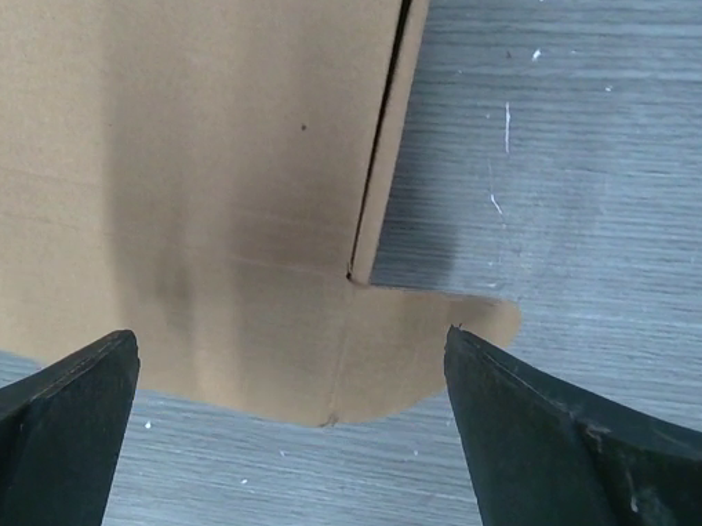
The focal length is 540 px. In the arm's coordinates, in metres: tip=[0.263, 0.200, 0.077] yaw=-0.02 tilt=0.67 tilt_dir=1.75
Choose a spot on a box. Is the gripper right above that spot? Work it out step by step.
Box: at (139, 135)
Where the gripper would land: (287, 334)
Error right in the image ≈ -0.039 m
Error up in the image ≈ 0.055 m
Image right, in the arm's axes = (cos(yaw), sin(yaw)) = (cos(-0.02), sin(-0.02)) = (1.000, -0.020)
Image up, in the arm's axes = (-sin(yaw), cos(yaw)) = (0.020, 1.000)
Move = error right × image right + error up × image up = -0.039 × (1.000, -0.020) + 0.055 × (0.020, 1.000) = (-0.038, 0.056) m
New position = tip + move = (0.263, 0.200) + (-0.038, 0.056) = (0.225, 0.256) m
Distance to move = √((-0.038)² + 0.056²) = 0.068 m
Lined up (within 0.02 m)? 0.068 ≥ 0.02, so no
